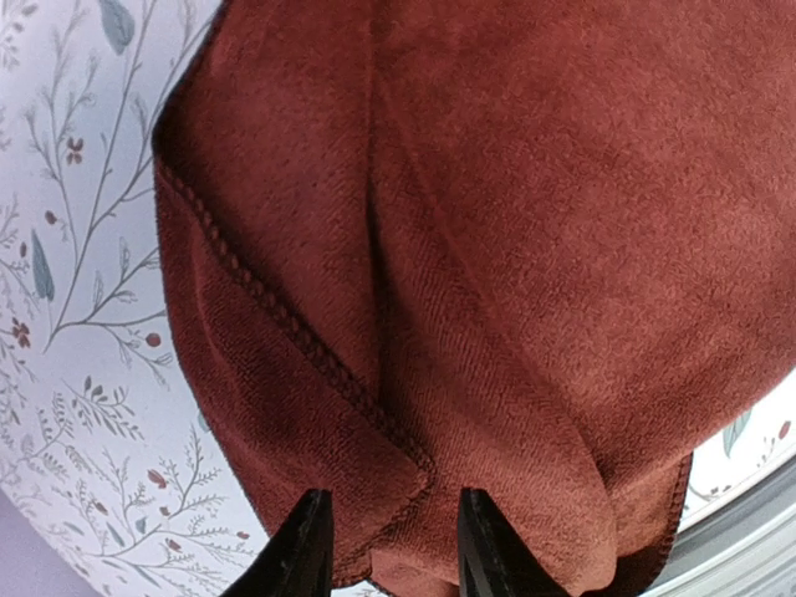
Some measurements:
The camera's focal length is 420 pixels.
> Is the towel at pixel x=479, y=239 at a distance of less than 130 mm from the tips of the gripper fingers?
Yes.
